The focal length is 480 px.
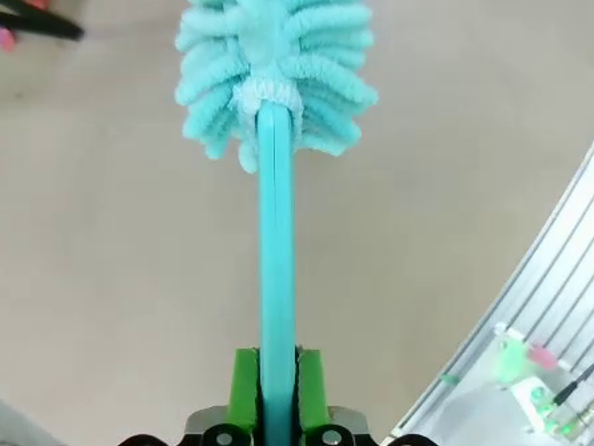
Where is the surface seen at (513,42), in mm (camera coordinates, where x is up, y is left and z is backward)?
(136, -163, -323)

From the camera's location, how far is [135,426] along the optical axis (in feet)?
1.413

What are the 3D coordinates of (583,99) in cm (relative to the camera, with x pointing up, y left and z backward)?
(9.8, -22.6, -32.7)

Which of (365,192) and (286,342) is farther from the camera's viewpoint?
(365,192)

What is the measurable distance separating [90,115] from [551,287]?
510 millimetres

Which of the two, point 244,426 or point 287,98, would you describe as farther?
point 287,98

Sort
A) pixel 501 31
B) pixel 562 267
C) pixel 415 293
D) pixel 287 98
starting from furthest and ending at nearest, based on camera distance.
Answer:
pixel 562 267 → pixel 415 293 → pixel 501 31 → pixel 287 98

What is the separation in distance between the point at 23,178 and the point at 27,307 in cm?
12.7

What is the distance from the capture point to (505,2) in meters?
0.316

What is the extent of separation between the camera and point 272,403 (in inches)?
4.81

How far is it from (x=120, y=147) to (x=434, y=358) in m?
0.311

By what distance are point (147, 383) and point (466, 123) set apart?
0.353 m

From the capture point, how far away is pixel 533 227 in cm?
35.4

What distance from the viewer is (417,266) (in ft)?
1.214

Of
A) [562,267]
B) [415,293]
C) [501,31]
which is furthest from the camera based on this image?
[562,267]

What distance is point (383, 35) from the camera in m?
0.331

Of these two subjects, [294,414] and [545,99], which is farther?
[545,99]

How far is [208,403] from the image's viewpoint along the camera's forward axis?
1.364 ft

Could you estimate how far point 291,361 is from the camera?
0.413 feet

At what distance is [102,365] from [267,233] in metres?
0.360

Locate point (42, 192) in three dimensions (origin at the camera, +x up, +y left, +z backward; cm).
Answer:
(2.8, 22.1, -38.1)

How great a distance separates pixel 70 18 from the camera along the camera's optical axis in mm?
344

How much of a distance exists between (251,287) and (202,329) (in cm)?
5.9
